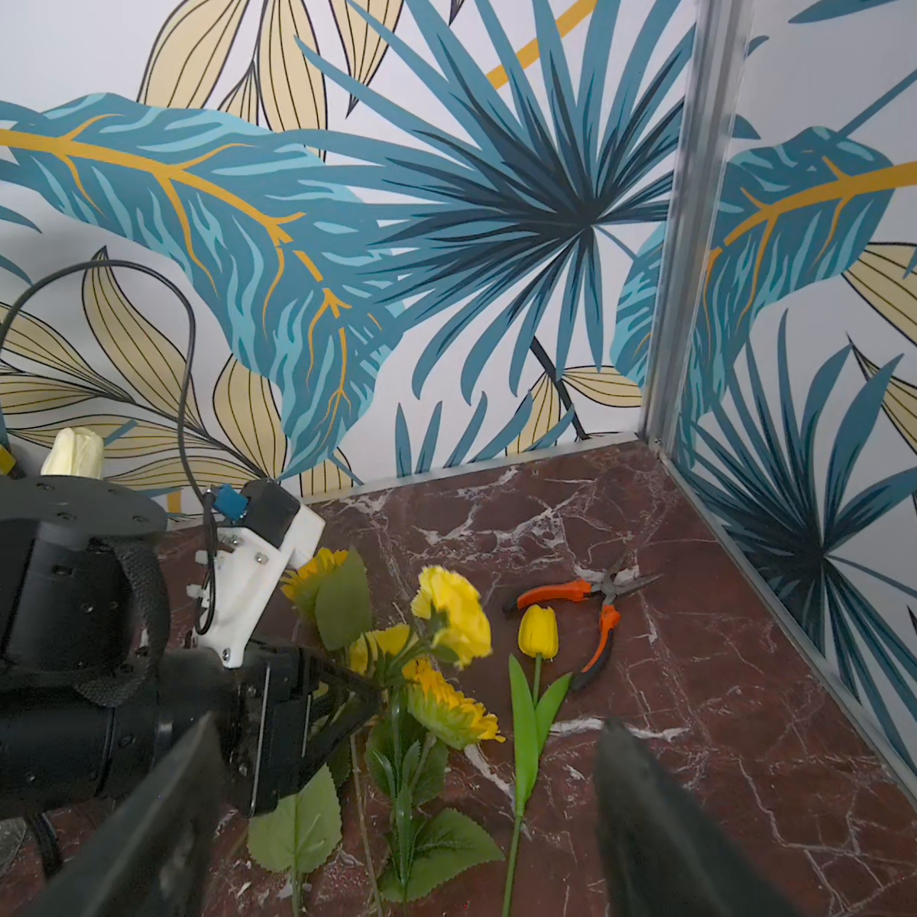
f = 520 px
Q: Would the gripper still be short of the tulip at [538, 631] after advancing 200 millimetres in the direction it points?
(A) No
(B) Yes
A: B
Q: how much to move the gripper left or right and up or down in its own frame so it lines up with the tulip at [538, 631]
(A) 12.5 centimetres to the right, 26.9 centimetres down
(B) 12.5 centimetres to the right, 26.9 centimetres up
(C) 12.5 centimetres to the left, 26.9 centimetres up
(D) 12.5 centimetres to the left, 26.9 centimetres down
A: A
